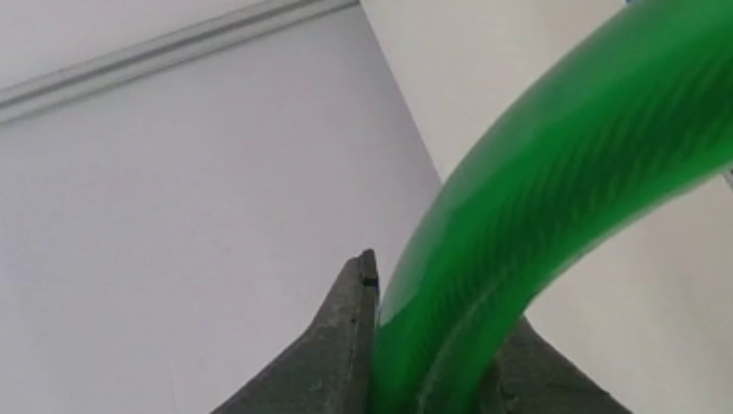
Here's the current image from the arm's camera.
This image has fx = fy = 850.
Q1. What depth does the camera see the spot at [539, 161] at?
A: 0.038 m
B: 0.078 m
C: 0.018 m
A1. B

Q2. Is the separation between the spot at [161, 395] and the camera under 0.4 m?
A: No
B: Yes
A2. A

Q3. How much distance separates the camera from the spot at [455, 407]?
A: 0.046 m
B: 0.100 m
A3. B

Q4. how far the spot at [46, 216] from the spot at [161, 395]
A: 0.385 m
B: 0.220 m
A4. B

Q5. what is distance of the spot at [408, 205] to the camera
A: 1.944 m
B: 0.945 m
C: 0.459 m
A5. B

